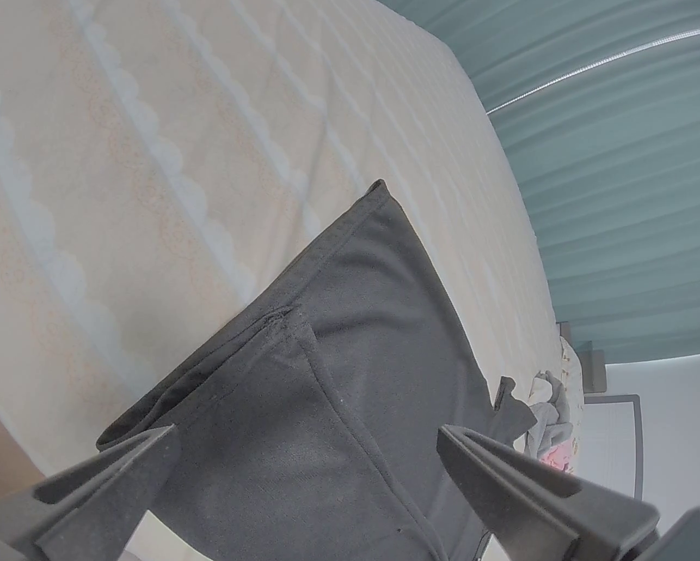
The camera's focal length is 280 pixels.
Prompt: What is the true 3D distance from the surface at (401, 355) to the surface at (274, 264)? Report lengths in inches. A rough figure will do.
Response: about 6 inches

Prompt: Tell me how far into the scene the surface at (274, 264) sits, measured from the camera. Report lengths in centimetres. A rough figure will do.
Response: about 17 centimetres

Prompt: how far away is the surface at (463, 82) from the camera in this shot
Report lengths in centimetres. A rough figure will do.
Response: about 88 centimetres

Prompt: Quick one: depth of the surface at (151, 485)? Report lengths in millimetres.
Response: about 59 millimetres

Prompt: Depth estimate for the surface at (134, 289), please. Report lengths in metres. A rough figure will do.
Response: about 0.11 metres

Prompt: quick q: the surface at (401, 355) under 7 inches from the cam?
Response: nope

